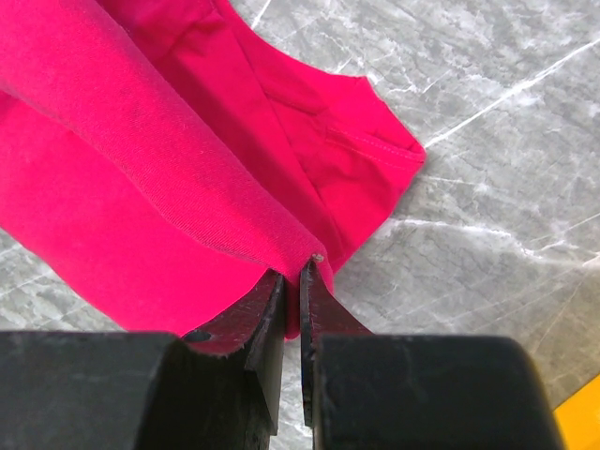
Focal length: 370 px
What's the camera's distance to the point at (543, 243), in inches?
9.3

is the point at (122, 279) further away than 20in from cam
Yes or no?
No.

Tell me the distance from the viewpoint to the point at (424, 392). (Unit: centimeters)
3.1

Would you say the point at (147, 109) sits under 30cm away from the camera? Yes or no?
Yes.

